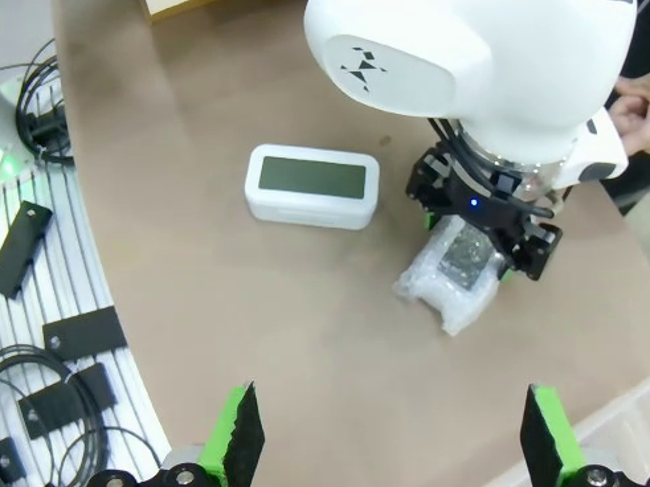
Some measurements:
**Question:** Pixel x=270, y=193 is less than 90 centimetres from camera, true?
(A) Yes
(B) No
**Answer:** A

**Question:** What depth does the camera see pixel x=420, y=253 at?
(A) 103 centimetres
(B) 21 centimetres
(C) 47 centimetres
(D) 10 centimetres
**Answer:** C

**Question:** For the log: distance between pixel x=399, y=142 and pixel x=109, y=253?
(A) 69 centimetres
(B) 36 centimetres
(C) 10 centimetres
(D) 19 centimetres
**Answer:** B

